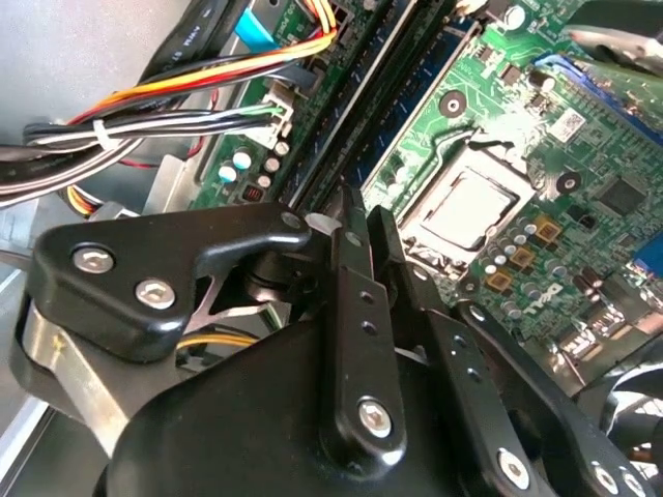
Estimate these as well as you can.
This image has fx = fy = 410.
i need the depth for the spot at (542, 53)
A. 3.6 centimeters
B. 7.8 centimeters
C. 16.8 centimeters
C
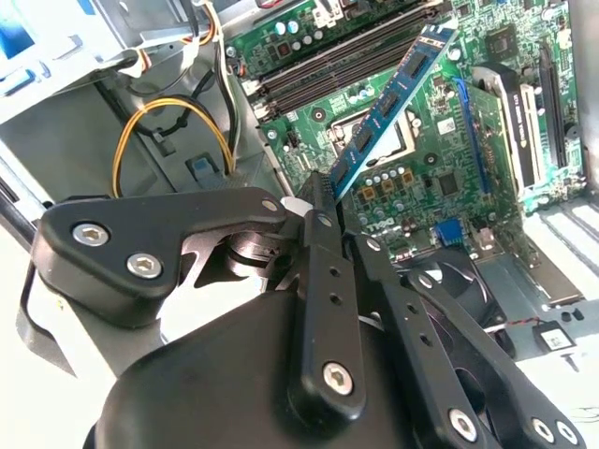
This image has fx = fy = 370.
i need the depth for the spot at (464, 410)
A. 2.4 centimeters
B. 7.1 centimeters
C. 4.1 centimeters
B
